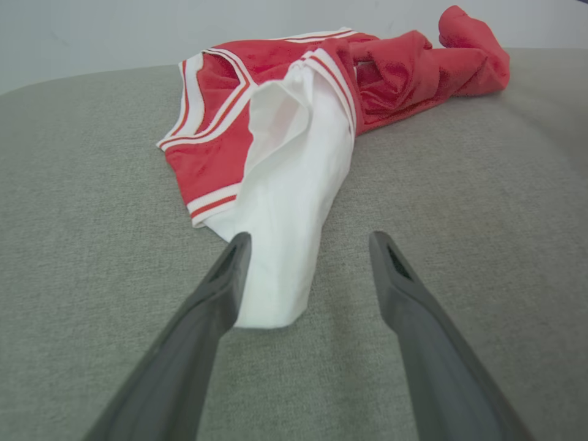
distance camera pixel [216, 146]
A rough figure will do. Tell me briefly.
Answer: Somewhere near 20 centimetres.
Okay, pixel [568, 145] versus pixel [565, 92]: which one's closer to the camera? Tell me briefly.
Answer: I'd say pixel [568, 145].
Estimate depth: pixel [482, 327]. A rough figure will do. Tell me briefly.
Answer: Estimated at 13 centimetres.
